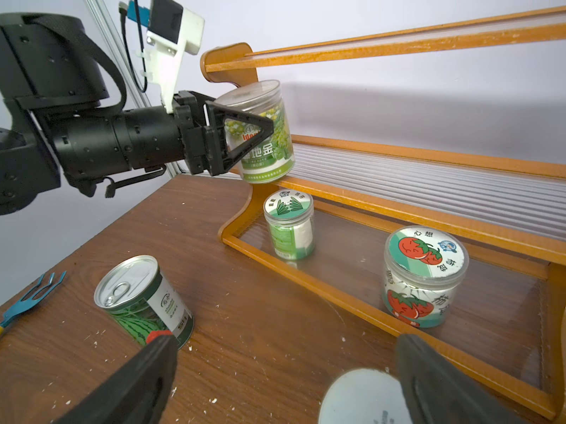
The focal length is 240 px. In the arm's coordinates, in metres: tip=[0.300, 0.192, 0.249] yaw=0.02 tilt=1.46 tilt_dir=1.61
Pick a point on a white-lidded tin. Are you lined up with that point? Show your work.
White-lidded tin: pixel (359, 396)
Going straight down, the gripper lands: below the image
Gap right in the image ≈ 0.040 m
Gap up in the image ≈ 0.031 m
Image right, in the arm's axes = (cos(yaw), sin(yaw)) = (cos(0.02), sin(0.02)) = (1.000, 0.020)
Image up, in the arm's axes = (-sin(yaw), cos(yaw)) = (-0.020, 1.000)
Move = gap right × image right + gap up × image up = 0.040 × (1.000, 0.020) + 0.031 × (-0.020, 1.000) = (0.039, 0.032) m
Goal = tip + move = (0.300, 0.192) + (0.039, 0.032) = (0.339, 0.224) m
Distance to move = √(0.039² + 0.032²) = 0.050 m
Lined up (within 0.02 m)? 0.050 ≥ 0.02, so no
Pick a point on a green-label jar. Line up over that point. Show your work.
Green-label jar: pixel (277, 154)
Going straight down, the gripper lands: below the image
Gap right in the image ≈ -0.001 m
Gap up in the image ≈ 0.242 m
Image right, in the arm's axes = (cos(yaw), sin(yaw)) = (cos(0.02), sin(0.02)) = (1.000, 0.020)
Image up, in the arm's axes = (-sin(yaw), cos(yaw)) = (-0.020, 1.000)
Move = gap right × image right + gap up × image up = -0.001 × (1.000, 0.020) + 0.242 × (-0.020, 1.000) = (-0.006, 0.242) m
Goal = tip + move = (0.300, 0.192) + (-0.006, 0.242) = (0.294, 0.434) m
Distance to move = √((-0.006)² + 0.242²) = 0.242 m
Lined up before the move (within 0.02 m)? 0.242 ≥ 0.02, so no
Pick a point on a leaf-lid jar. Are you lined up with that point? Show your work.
Leaf-lid jar: pixel (288, 227)
Going straight down, the gripper lands: below the image
Gap right in the image ≈ -0.006 m
Gap up in the image ≈ 0.250 m
Image right, in the arm's axes = (cos(yaw), sin(yaw)) = (cos(0.02), sin(0.02)) = (1.000, 0.020)
Image up, in the arm's axes = (-sin(yaw), cos(yaw)) = (-0.020, 1.000)
Move = gap right × image right + gap up × image up = -0.006 × (1.000, 0.020) + 0.250 × (-0.020, 1.000) = (-0.011, 0.250) m
Goal = tip + move = (0.300, 0.192) + (-0.011, 0.250) = (0.289, 0.442) m
Distance to move = √((-0.011)² + 0.250²) = 0.250 m
Lined up (within 0.02 m)? 0.250 ≥ 0.02, so no
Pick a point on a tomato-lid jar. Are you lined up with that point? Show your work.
Tomato-lid jar: pixel (422, 279)
Going straight down, the gripper lands: below the image
Gap right in the image ≈ 0.131 m
Gap up in the image ≈ 0.123 m
Image right, in the arm's axes = (cos(yaw), sin(yaw)) = (cos(0.02), sin(0.02)) = (1.000, 0.020)
Image up, in the arm's axes = (-sin(yaw), cos(yaw)) = (-0.020, 1.000)
Move = gap right × image right + gap up × image up = 0.131 × (1.000, 0.020) + 0.123 × (-0.020, 1.000) = (0.129, 0.126) m
Goal = tip + move = (0.300, 0.192) + (0.129, 0.126) = (0.429, 0.318) m
Distance to move = √(0.129² + 0.126²) = 0.180 m
Lined up (within 0.02 m)? 0.180 ≥ 0.02, so no
